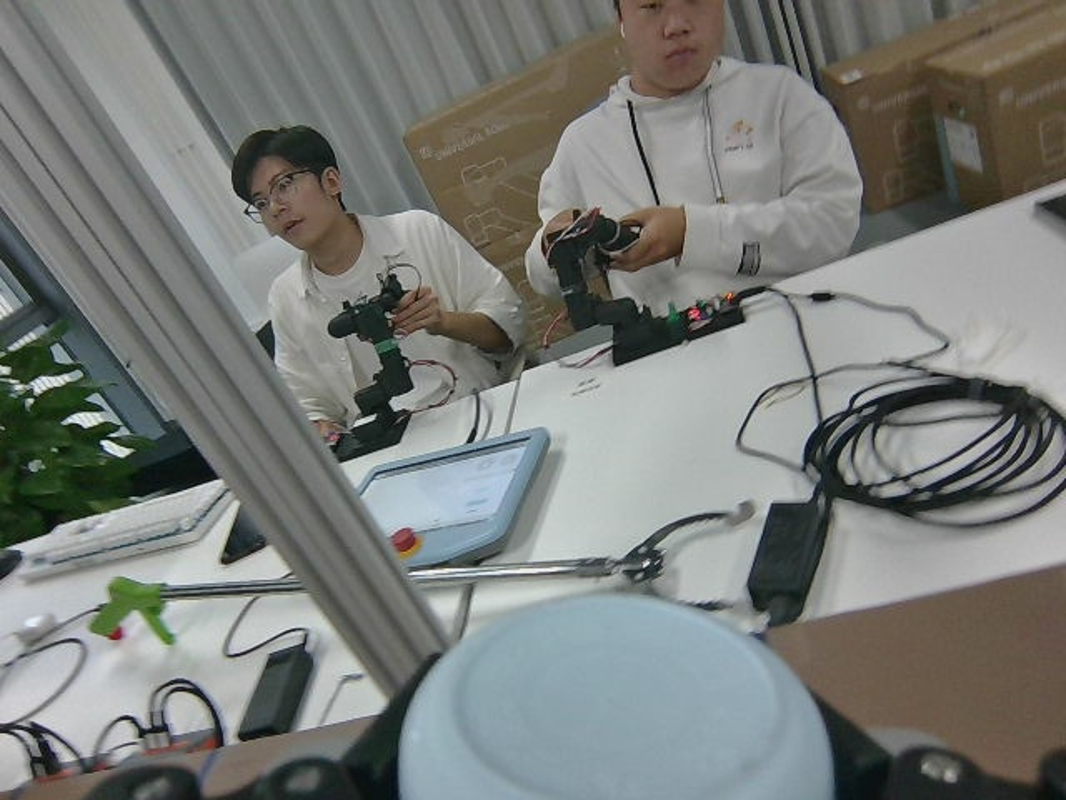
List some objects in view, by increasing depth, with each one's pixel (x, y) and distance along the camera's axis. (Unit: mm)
1. black power adapter: [788, 554]; 663 mm
2. coiled black cable: [925, 445]; 740 mm
3. black power adapter: [278, 694]; 790 mm
4. blue tablet device: [460, 504]; 939 mm
5. white keyboard: [184, 517]; 1257 mm
6. cardboard box: [482, 159]; 2798 mm

